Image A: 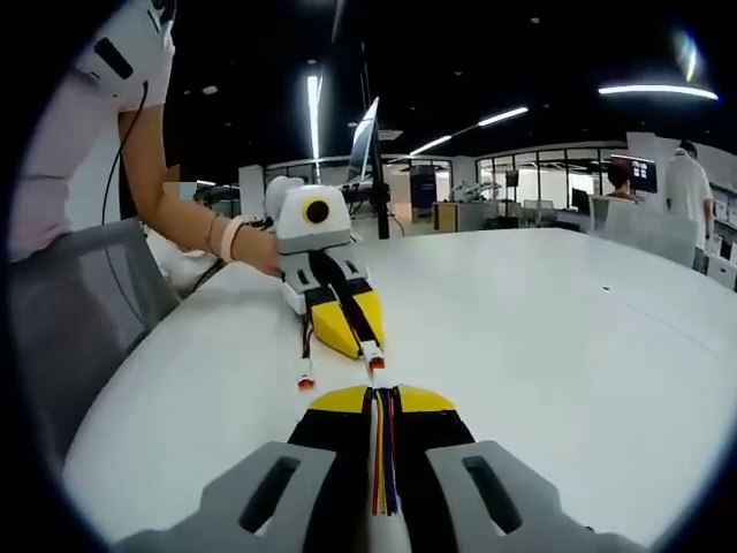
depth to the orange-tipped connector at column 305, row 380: 5.9 inches
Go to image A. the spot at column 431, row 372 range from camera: 6.0 inches
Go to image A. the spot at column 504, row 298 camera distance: 9.8 inches
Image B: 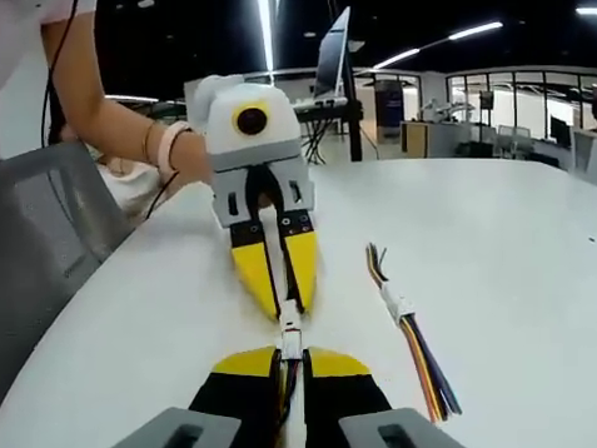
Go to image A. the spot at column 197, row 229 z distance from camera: 10.6 inches
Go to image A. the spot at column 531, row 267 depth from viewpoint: 13.5 inches
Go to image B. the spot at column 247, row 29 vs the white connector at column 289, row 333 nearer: The white connector at column 289, row 333
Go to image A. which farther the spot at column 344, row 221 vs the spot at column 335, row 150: The spot at column 335, row 150
